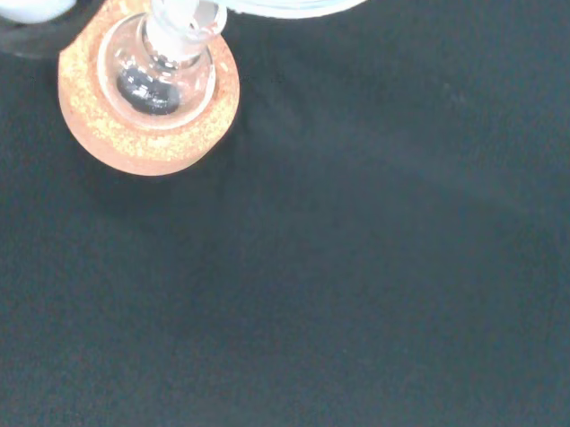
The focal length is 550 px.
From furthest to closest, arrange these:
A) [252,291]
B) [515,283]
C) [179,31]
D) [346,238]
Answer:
[515,283], [346,238], [252,291], [179,31]

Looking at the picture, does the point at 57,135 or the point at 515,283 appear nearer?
the point at 57,135

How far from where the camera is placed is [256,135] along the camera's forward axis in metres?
0.29

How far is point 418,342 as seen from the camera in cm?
31.0

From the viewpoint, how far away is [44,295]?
0.787 ft

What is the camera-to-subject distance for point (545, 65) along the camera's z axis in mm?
383

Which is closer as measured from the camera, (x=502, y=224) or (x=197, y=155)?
(x=197, y=155)

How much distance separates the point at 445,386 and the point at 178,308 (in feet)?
0.52

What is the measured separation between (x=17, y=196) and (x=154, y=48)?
3.64 inches

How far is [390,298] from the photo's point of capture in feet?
1.01

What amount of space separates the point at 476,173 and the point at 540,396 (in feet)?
0.47

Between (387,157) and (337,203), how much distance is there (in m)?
0.04

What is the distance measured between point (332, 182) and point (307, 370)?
101 millimetres

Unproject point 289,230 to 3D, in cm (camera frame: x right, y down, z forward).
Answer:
(0.2, 0.9, 28.9)

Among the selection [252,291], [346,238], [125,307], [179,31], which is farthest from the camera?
[346,238]

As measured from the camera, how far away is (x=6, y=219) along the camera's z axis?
9.40 inches

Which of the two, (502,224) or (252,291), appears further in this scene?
(502,224)

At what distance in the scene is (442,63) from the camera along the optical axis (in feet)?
1.14

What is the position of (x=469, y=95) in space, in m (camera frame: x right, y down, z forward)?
(0.118, -0.076, 0.352)

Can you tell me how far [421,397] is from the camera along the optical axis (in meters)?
0.30

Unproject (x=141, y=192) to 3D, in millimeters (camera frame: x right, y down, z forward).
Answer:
(-68, -10, 263)

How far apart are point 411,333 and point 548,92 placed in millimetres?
200

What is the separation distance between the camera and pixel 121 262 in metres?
0.25
